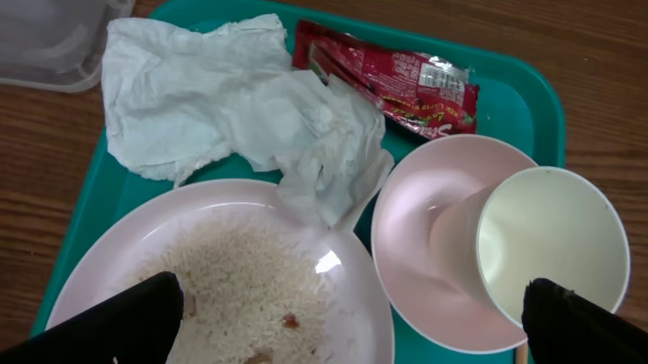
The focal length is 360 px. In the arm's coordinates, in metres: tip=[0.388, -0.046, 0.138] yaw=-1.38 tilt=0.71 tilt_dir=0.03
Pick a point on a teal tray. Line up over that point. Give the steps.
Teal tray: pixel (522, 118)
Where the gripper would land: (324, 271)
Gap right in the picture ≈ 0.146 m
Gap up in the picture ≈ 0.110 m
Picture right, in the arm's axes = (cos(yaw), sin(yaw)) = (cos(-1.38), sin(-1.38)) = (0.190, -0.982)
Picture up, in the arm's axes = (-sin(yaw), cos(yaw)) = (0.982, 0.190)
Move = gap right · picture right + gap up · picture up = 0.146 · (0.190, -0.982) + 0.110 · (0.982, 0.190) = (0.136, -0.122) m
New position = tip + move = (0.388, -0.046) + (0.136, -0.122) = (0.524, -0.168) m
Distance to move = √(0.136² + (-0.122)²) = 0.183 m
Lined up before the move (within 0.02 m)? 0.183 ≥ 0.02, so no
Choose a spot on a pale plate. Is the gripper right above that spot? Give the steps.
Pale plate: pixel (359, 320)
Where the gripper would land: (324, 271)
Gap right in the picture ≈ 0.023 m
Gap up in the picture ≈ -0.029 m
Picture right, in the arm's axes = (cos(yaw), sin(yaw)) = (cos(-1.38), sin(-1.38)) = (0.190, -0.982)
Picture up, in the arm's axes = (-sin(yaw), cos(yaw)) = (0.982, 0.190)
Move = gap right · picture right + gap up · picture up = 0.023 · (0.190, -0.982) + (-0.029) · (0.982, 0.190) = (-0.024, -0.028) m
New position = tip + move = (0.388, -0.046) + (-0.024, -0.028) = (0.364, -0.074) m
Distance to move = √((-0.024)² + (-0.028)²) = 0.037 m
Lined up (within 0.02 m)? 0.037 ≥ 0.02, so no
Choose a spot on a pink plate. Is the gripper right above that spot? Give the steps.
Pink plate: pixel (462, 163)
Where the gripper would land: (324, 271)
Gap right in the picture ≈ 0.084 m
Gap up in the picture ≈ 0.066 m
Picture right, in the arm's axes = (cos(yaw), sin(yaw)) = (cos(-1.38), sin(-1.38)) = (0.190, -0.982)
Picture up, in the arm's axes = (-sin(yaw), cos(yaw)) = (0.982, 0.190)
Move = gap right · picture right + gap up · picture up = 0.084 · (0.190, -0.982) + 0.066 · (0.982, 0.190) = (0.081, -0.070) m
New position = tip + move = (0.388, -0.046) + (0.081, -0.070) = (0.469, -0.116) m
Distance to move = √(0.081² + (-0.070)²) = 0.107 m
Lined up (within 0.02 m)? 0.107 ≥ 0.02, so no
